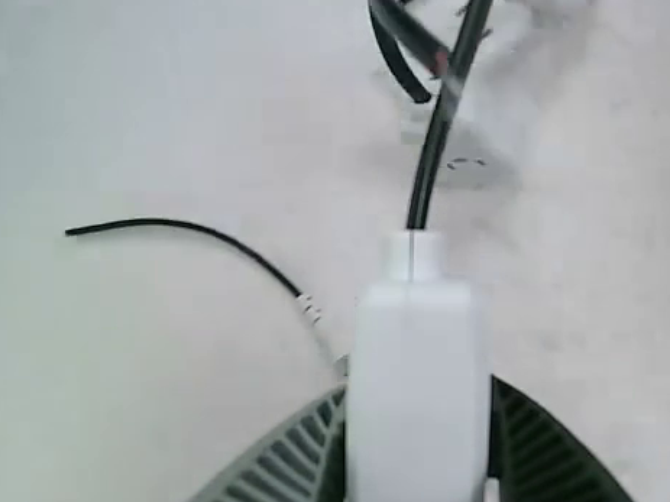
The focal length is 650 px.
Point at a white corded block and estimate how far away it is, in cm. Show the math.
Location: (418, 391)
Endpoints: (346, 418), (488, 418)
Apparent span = 488 − 346 = 142 px
Physical span ≈ 2.4 cm
Distance from the camera = focal length × physical span ÷ apparent span = 650 × 2.4 ÷ 142 = 11.0 cm
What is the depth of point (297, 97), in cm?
27.5
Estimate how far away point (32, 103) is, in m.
0.312
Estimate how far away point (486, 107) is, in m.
0.253
